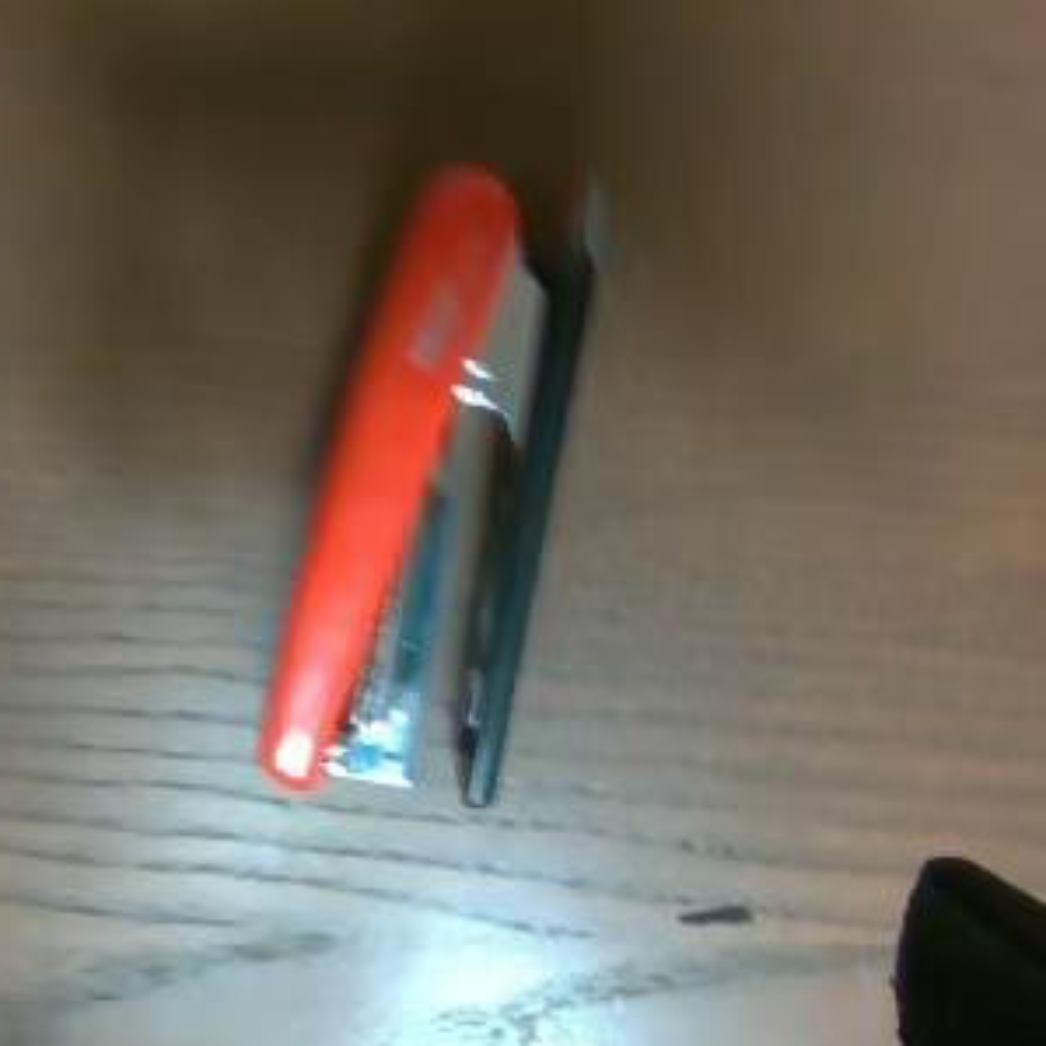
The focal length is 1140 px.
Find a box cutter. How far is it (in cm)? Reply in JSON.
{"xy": [411, 599], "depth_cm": 18.6}
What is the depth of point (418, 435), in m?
0.176
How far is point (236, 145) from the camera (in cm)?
19.2
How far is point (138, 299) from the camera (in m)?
0.195
